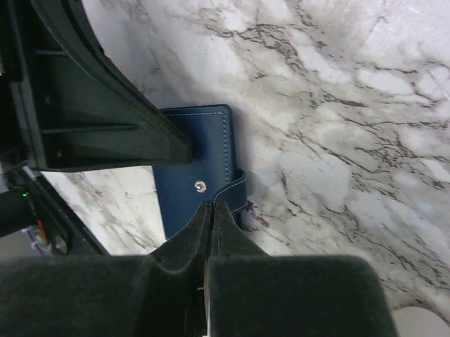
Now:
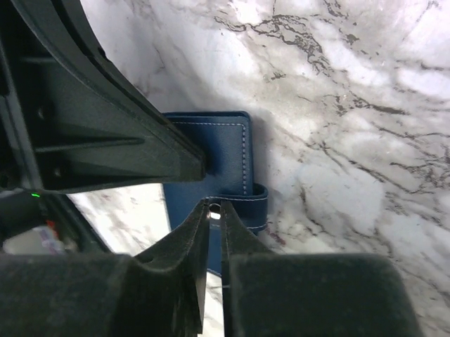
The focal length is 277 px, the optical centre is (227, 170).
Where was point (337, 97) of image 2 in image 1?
[310, 93]
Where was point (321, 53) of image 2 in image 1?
[297, 56]
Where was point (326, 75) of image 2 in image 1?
[301, 75]
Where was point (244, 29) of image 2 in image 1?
[231, 35]
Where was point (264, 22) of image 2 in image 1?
[248, 29]
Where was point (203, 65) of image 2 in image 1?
[195, 67]
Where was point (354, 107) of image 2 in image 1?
[324, 101]
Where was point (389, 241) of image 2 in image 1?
[356, 215]
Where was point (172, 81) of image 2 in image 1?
[166, 81]
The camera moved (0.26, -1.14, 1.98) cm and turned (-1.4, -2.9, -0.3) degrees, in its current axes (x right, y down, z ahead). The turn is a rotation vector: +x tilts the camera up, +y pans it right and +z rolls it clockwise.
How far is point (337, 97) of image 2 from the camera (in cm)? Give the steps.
Match in image 1: (310, 93)
Lens distortion: small
With the camera's turn undone = (310, 93) rotated by (1.4, 2.9, 0.3) degrees = (327, 85)
Shift in y = 85 − 97 = -12 px
Pixels from centre = 85 − 170 = -85 px
Depth = (focal length × move down − pixels from centre × move ahead) ÷ shift = (277 × (-1.14) − (-85) × 1.98) ÷ (-12) = (-315.78 − (-168.3)) ÷ (-12) = -147.48 ÷ (-12) = 12.3 cm
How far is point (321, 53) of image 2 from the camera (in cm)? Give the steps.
Match in image 1: (297, 56)
Lens distortion: small
With the camera's turn undone = (297, 56) rotated by (1.4, 2.9, 0.3) degrees = (314, 47)
Shift in x = 314 − 321 = -7 px, too small to triangulate
Depth ≈ 12.1 cm
